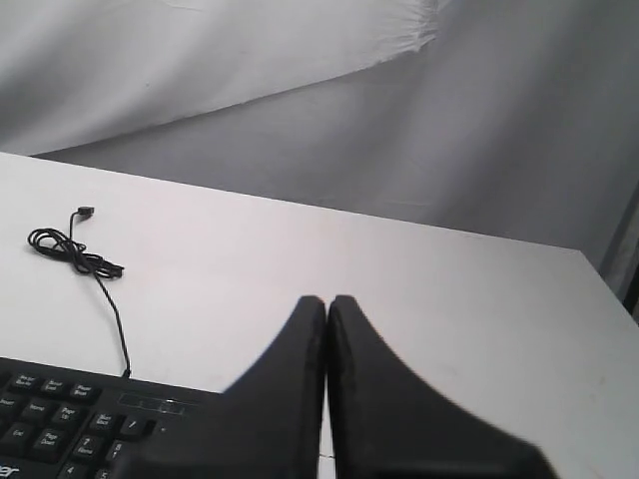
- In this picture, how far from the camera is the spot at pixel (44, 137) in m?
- 0.980m
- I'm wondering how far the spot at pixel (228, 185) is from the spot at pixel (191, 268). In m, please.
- 0.486m
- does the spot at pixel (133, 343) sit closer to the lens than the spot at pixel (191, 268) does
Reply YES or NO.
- YES
